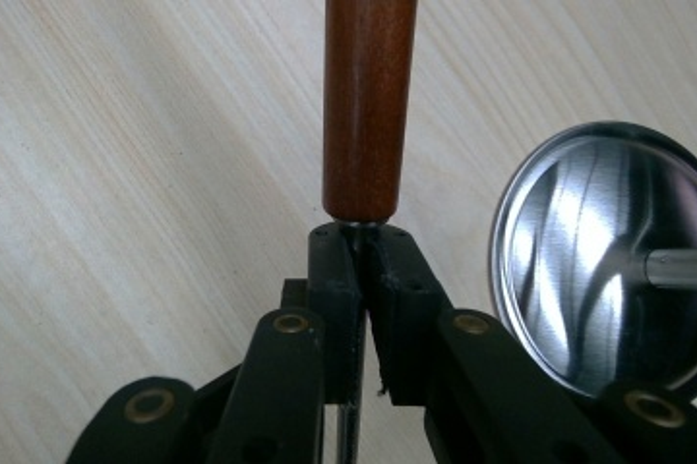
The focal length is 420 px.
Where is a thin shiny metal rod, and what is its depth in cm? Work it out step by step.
Location: (690, 267)
Edges: (688, 250), (688, 289)
Apparent size = 289 − 250 = 39 px
Actual size ≈ 1.6 cm
Distance = focal length × actual size ÷ apparent size = 420 × 1.6 ÷ 39 = 17.2 cm
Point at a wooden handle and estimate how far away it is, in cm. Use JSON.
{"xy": [370, 24], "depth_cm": 7.8}
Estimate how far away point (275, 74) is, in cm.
18.6
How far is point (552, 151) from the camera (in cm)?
20.4
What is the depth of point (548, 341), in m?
0.20
